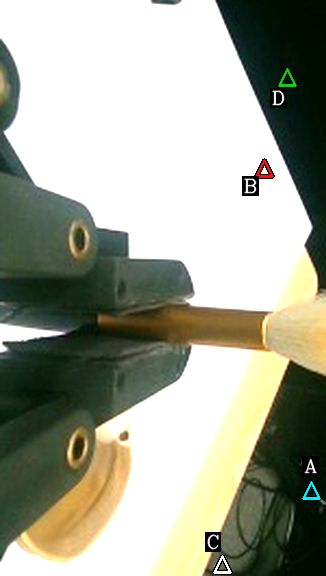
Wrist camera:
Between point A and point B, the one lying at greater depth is point A.
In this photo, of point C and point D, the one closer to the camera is point D.
